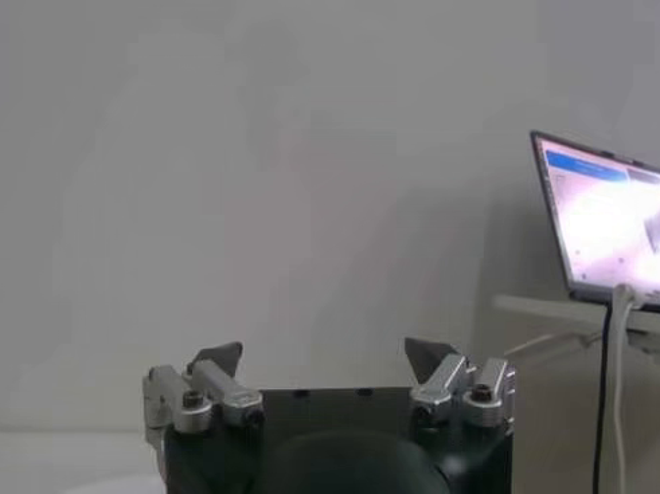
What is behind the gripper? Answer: A plain pale wall.
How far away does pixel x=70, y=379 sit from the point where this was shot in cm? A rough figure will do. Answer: 50 cm
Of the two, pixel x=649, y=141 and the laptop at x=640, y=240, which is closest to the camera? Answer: the laptop at x=640, y=240
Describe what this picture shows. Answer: A black and silver robot gripper points toward a plain pale wall, with a lit laptop and hanging cables at the right.
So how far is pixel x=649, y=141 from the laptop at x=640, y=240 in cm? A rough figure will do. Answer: 31 cm
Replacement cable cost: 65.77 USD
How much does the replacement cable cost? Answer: 65.77 USD
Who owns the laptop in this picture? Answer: The photo can't show that.
